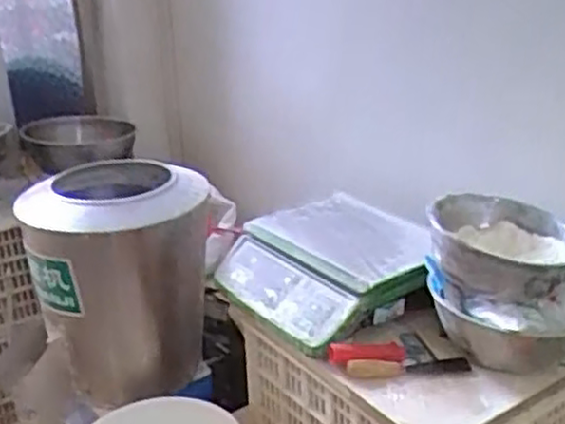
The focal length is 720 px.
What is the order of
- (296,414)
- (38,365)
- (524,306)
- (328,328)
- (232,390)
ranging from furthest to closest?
(232,390) → (38,365) → (296,414) → (328,328) → (524,306)

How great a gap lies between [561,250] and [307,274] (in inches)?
14.86

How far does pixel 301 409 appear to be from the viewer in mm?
1169

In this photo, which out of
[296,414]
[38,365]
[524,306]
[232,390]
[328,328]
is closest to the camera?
[524,306]

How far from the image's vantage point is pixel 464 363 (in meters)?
1.042

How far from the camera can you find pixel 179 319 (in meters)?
1.451

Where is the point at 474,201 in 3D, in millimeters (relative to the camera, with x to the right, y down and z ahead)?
(285, -16, 1064)

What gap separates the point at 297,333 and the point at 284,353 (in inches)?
2.75

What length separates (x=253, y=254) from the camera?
4.049ft

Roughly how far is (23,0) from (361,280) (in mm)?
1064

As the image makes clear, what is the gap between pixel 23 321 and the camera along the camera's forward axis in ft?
5.020

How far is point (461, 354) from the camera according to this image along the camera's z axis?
104.1 cm

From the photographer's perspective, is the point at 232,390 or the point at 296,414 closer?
the point at 296,414

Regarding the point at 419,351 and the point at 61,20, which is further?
the point at 61,20

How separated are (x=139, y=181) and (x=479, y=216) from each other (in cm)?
62.9

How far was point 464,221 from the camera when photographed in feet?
3.533

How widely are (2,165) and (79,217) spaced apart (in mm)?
594

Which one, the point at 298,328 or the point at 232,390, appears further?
the point at 232,390

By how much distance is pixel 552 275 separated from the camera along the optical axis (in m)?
0.936

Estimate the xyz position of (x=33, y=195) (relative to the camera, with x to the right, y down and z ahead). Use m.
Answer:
(-0.440, -0.029, 1.295)

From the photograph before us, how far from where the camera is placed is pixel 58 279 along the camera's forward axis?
1272 mm

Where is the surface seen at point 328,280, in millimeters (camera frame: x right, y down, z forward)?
(69, 104, 1089)

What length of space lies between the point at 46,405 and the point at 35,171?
0.551 metres
